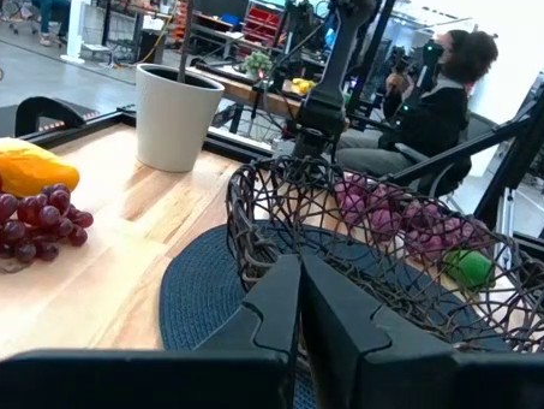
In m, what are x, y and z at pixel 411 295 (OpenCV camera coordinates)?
(0.168, 0.110, 0.468)

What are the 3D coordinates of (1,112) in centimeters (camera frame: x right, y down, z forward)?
(-208.1, -70.7, 295.6)

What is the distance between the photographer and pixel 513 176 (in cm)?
72.0

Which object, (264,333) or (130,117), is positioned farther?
(130,117)

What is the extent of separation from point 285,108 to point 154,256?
56.64 inches

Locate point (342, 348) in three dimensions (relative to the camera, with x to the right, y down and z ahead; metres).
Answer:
(0.012, 0.025, 0.067)

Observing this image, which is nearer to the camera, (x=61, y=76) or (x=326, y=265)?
(x=326, y=265)

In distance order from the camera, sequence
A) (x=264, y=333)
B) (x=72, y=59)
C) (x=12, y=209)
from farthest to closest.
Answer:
(x=72, y=59) > (x=12, y=209) > (x=264, y=333)

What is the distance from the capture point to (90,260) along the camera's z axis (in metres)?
0.374

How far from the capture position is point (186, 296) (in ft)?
1.188

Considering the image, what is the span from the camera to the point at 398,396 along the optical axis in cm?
4.8

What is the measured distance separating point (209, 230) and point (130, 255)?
0.114m

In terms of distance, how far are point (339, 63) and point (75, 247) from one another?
21.63 inches

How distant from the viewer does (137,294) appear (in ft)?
1.155

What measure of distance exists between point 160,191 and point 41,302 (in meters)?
0.264

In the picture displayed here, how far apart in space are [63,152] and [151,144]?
0.127 meters

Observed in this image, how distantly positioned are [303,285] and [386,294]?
39.7 centimetres

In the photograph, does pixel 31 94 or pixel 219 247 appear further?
pixel 31 94

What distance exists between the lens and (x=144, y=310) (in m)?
0.334

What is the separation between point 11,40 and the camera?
5.115 metres

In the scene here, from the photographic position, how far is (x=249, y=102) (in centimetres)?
175.8

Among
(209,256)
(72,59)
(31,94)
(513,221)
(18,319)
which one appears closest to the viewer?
(18,319)

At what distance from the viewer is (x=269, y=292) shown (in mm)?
79
